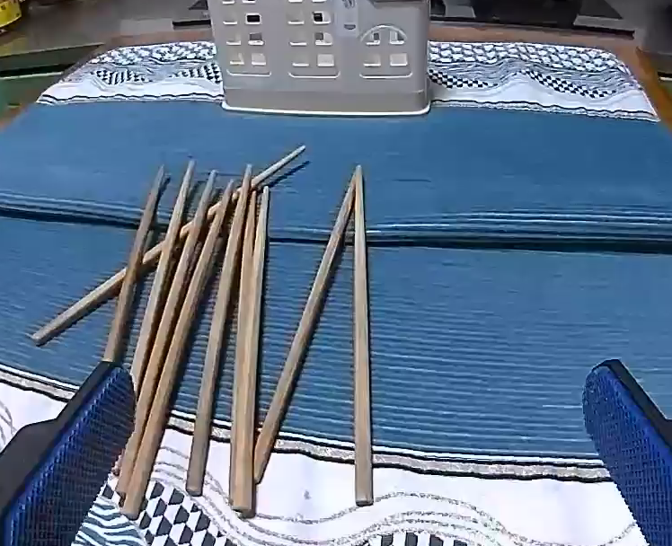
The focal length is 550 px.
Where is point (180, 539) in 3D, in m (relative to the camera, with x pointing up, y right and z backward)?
(-0.117, -0.067, -0.214)

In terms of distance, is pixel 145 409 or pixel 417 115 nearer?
pixel 145 409

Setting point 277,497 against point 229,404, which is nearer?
point 277,497

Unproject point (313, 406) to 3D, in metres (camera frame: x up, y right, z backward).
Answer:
(-0.065, -0.011, -0.265)

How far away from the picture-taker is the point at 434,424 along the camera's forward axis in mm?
252

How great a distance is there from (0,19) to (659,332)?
4.066 ft

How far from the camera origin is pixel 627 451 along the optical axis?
0.09 m

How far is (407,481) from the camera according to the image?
0.23 meters

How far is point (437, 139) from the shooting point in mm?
427

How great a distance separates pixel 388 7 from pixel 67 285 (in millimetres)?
316

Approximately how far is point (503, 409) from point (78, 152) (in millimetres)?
413

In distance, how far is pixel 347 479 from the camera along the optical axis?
9.23 inches

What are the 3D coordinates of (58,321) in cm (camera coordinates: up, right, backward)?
(-3.3, -16.9, -30.7)

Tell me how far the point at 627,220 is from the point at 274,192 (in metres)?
0.24

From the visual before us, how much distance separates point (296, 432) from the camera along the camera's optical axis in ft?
0.83

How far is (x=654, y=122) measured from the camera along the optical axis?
43.0cm

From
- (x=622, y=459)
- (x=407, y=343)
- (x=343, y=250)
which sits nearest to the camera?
(x=622, y=459)

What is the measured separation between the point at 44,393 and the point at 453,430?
0.22 meters

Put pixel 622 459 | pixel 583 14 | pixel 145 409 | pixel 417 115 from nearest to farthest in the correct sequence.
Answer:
pixel 622 459 → pixel 145 409 → pixel 417 115 → pixel 583 14

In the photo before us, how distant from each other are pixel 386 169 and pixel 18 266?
11.13 inches

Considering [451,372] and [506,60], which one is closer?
[451,372]

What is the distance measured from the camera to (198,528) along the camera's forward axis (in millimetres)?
218

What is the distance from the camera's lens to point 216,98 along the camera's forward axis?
516mm
